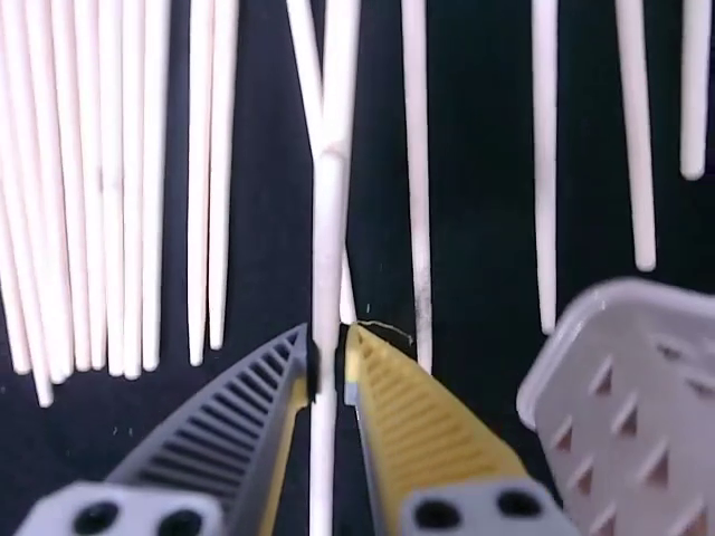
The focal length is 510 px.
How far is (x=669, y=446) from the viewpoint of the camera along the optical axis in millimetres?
125

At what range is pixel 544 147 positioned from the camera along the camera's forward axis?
5.58 inches

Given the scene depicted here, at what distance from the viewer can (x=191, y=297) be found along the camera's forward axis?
162 mm

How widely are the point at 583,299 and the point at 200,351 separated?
130 millimetres

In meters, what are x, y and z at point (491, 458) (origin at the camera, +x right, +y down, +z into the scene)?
(0.025, 0.034, 0.087)

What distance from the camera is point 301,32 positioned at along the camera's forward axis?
12.6 centimetres

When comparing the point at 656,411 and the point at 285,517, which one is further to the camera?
the point at 285,517

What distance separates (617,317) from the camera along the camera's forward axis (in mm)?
162

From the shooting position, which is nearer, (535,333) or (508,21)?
(508,21)

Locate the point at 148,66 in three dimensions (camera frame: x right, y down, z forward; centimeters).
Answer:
(-4.9, -4.8, 12.6)

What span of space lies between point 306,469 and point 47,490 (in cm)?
11.5

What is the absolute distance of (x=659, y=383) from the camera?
0.443 feet

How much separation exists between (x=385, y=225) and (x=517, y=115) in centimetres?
4.8

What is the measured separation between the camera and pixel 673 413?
0.127 metres

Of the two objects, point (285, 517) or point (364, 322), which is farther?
point (285, 517)

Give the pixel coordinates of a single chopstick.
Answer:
(333, 223)

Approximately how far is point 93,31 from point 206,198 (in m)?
0.048

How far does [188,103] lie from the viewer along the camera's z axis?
135mm
